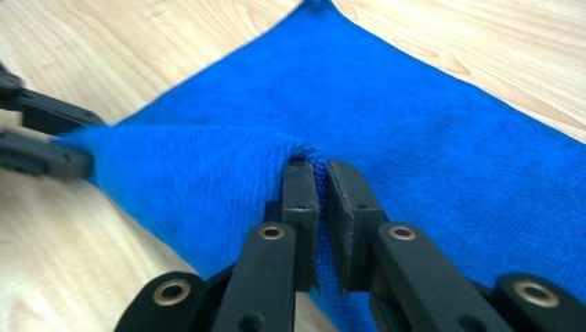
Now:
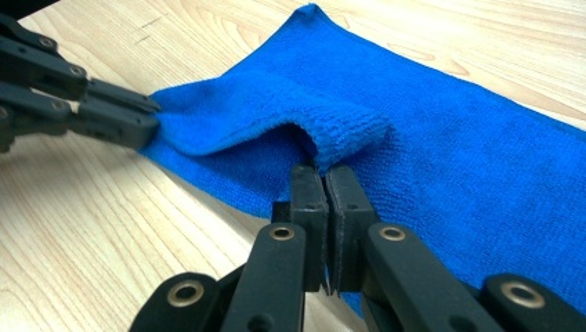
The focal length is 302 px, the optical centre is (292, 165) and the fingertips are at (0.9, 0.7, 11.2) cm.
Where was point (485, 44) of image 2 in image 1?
[489, 47]
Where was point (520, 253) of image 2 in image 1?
[494, 246]
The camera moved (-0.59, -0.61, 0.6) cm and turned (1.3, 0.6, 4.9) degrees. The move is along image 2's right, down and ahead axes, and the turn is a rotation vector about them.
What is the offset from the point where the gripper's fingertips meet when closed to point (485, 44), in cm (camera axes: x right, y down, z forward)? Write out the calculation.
Same point in image 1: (489, 47)
Lens distortion: small
Without the rotation = (489, 47) rotated by (-1.3, -0.6, -4.9) degrees = (472, 40)
Shift in x = 472 − 485 = -13 px
Pixels from centre = 472 − 292 = 180 px
Depth = (focal length × move right − pixels from centre × move ahead) / shift = (302 × (-0.59) − 180 × 0.6) / (-13) = (-178.18 − 108) / (-13) = -286.18 / (-13) = 22.0 cm
Right of the camera ≈ 14.3 cm
Down from the camera ≈ -8.9 cm
From the fingertips = (right, down, depth) − fingertips = (14.3, -8.9, 22.0) − (0.9, 0.7, 11.2) = (13.4, -9.6, 10.8) cm
Between the fingers? no
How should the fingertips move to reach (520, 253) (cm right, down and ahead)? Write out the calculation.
Same point in image 1: (494, 246)
Lens distortion: small
Without the rotation = (494, 246) rotated by (-1.3, -0.6, -4.9) degrees = (497, 235)
Shift in x = 497 − 520 = -23 px
Pixels from centre = 497 − 292 = 205 px
Depth = (focal length × move right − pixels from centre × move ahead) / shift = (302 × (-0.59) − 205 × 0.6) / (-23) = (-178.18 − 123) / (-23) = -301.18 / (-23) = 13.1 cm
Right of the camera = (x − centre x) × depth / focal length = (520 − 292) × 13.1 / 302 = 9.9 cm
Down from the camera = (y − centre y) × depth / focal length = (253 − 165) × 13.1 / 302 = 3.8 cm
From the fingertips = (right, down, depth) − fingertips = (9.9, 3.8, 13.1) − (0.9, 0.7, 11.2) = (9.0, 3.1, 1.9) cm
Between the fingers? no
